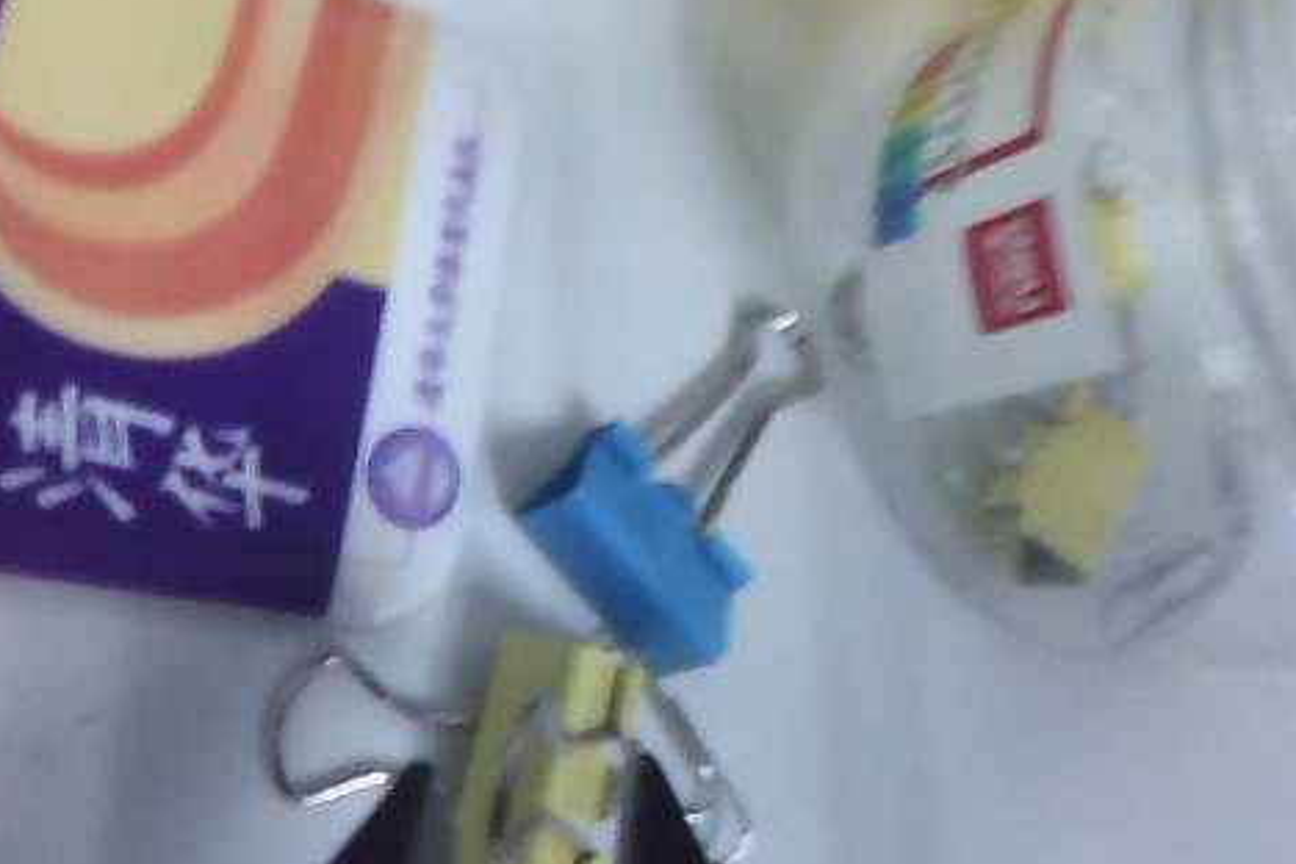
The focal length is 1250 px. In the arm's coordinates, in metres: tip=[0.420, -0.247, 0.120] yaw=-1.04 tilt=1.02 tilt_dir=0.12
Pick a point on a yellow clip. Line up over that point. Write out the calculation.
Yellow clip: at (541, 779)
Where the gripper would land: (360, 795)
Offset right in the picture ≈ 0.012 m
Offset up in the picture ≈ 0.002 m
Picture right, in the arm's axes = (cos(yaw), sin(yaw)) = (cos(-1.04), sin(-1.04)) = (0.506, -0.862)
Picture up, in the arm's axes = (-sin(yaw), cos(yaw)) = (0.862, 0.506)
Move = offset right × picture right + offset up × picture up = 0.012 × (0.506, -0.862) + 0.002 × (0.862, 0.506) = (0.008, -0.009) m
Goal = tip + move = (0.420, -0.247) + (0.008, -0.009) = (0.428, -0.256) m
Length of the move = √(0.008² + (-0.009)²) = 0.012 m
Already lined up (within 0.02 m)? 0.012 < 0.02, so yes
